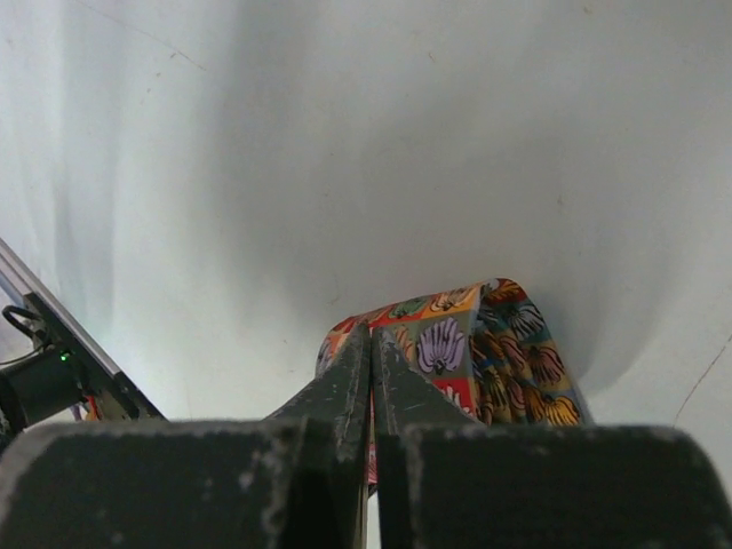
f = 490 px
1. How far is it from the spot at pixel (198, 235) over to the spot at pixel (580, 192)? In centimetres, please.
~23.0 centimetres.
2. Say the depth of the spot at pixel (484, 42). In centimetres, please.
~17.2 centimetres.
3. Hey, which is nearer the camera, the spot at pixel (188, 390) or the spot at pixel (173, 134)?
The spot at pixel (173, 134).
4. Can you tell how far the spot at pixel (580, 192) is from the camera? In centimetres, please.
~16.9 centimetres.
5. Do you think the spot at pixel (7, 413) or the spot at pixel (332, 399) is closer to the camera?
The spot at pixel (332, 399).
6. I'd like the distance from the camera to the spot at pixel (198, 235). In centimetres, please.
~31.3 centimetres.
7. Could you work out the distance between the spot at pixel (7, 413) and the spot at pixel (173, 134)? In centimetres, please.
~32.9 centimetres.
